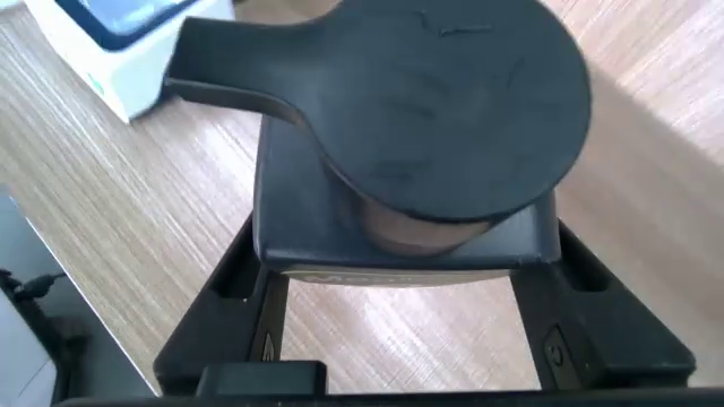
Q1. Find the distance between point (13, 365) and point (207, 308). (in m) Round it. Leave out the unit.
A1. 0.77

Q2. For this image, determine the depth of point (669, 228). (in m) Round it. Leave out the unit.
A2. 0.32

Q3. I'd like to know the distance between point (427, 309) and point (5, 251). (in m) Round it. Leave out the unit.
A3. 0.86

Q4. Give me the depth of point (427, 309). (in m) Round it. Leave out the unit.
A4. 0.26

